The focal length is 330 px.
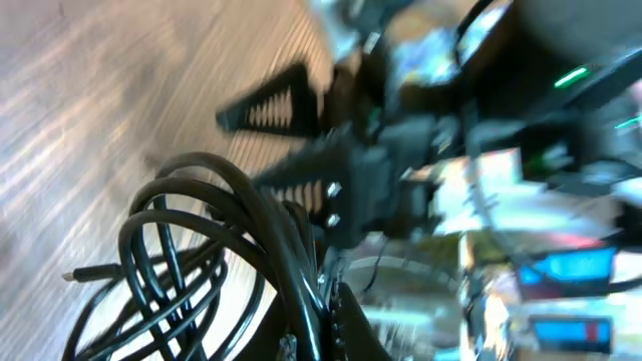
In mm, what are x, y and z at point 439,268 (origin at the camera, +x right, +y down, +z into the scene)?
(516, 383, 1425)

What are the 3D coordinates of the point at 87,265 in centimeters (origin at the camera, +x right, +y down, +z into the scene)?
(-17.5, 6.3, 24.1)

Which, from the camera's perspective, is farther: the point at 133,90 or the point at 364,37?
the point at 133,90

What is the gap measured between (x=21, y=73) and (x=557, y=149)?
1.192ft

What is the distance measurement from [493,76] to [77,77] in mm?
292

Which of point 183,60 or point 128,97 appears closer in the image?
point 128,97

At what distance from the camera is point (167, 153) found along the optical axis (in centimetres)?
30.5

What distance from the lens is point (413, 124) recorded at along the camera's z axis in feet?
0.616

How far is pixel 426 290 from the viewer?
1.433 metres

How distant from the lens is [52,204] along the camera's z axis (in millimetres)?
228

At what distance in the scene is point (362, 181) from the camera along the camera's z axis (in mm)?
157

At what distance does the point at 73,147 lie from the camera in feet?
0.795

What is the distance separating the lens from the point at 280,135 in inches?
10.16

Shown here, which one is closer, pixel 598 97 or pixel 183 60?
pixel 598 97

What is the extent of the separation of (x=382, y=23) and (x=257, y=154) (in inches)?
10.62

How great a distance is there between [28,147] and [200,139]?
5.54 inches

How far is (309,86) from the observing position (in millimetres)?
241

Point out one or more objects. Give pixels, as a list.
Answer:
- cables (192, 241)
